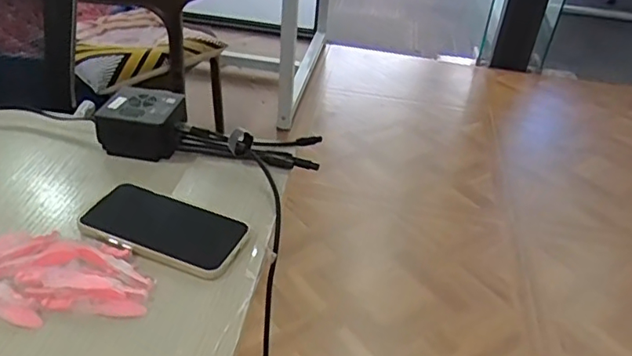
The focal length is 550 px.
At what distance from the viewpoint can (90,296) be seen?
423 mm

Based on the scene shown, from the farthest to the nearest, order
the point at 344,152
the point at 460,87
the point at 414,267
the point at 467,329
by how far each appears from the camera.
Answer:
the point at 460,87, the point at 344,152, the point at 414,267, the point at 467,329

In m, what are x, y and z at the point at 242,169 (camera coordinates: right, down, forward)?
(-0.078, -0.009, 0.585)

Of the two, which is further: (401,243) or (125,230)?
(401,243)

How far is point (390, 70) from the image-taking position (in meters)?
2.608

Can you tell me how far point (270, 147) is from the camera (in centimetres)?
61.4

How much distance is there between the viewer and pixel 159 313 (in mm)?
431

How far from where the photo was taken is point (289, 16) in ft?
6.307

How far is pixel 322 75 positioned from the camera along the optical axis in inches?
92.84

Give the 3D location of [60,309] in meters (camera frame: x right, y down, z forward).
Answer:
(-0.195, 0.100, 0.421)

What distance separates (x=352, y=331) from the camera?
4.427 ft

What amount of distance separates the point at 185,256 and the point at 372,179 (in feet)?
4.731

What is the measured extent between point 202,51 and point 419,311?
884mm

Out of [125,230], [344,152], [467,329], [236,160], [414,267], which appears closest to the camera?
[125,230]

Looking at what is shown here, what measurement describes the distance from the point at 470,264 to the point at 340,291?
38.1cm

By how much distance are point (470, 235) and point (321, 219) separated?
465mm

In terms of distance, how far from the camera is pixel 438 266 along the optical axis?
1515 millimetres

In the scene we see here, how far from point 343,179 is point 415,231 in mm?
307

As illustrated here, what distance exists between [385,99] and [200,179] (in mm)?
1819

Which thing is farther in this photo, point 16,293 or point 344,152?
point 344,152

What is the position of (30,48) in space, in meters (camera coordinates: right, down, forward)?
(-0.784, -0.356, 1.512)

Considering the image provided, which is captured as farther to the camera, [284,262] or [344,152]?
[344,152]

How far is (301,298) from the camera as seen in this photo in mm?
1403
